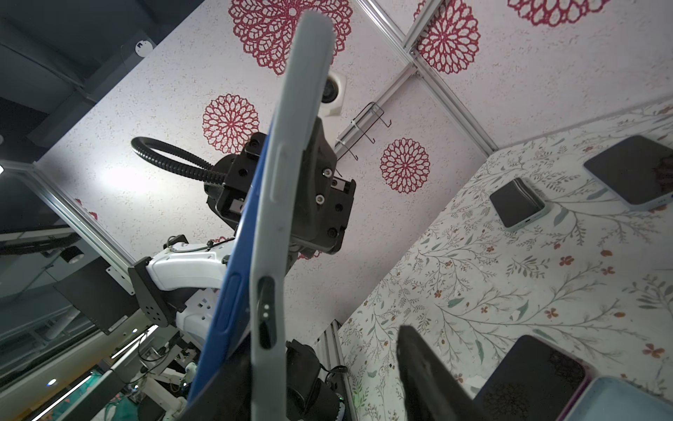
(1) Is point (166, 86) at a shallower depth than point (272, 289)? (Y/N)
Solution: N.
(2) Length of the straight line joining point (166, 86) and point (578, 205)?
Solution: Point (166, 86) and point (578, 205) sit about 1001 millimeters from each other.
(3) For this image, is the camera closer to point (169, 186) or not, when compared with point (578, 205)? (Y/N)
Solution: N.
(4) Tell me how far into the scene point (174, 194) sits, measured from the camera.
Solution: The depth of point (174, 194) is 700 millimeters.
